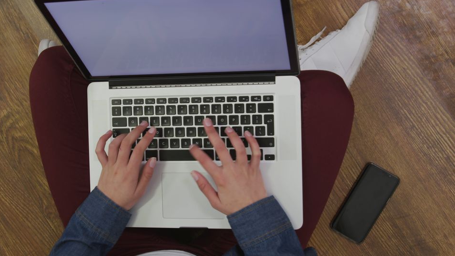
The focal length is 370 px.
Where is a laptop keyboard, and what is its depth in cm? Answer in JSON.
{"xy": [189, 122], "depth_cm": 61.7}
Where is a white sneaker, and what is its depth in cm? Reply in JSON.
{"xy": [343, 45], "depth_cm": 80.9}
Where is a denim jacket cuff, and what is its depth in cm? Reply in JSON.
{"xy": [259, 222], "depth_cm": 57.3}
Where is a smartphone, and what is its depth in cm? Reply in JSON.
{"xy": [365, 203], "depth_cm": 82.4}
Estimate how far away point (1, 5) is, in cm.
87.5
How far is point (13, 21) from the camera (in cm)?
87.7
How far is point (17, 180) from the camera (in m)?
0.890
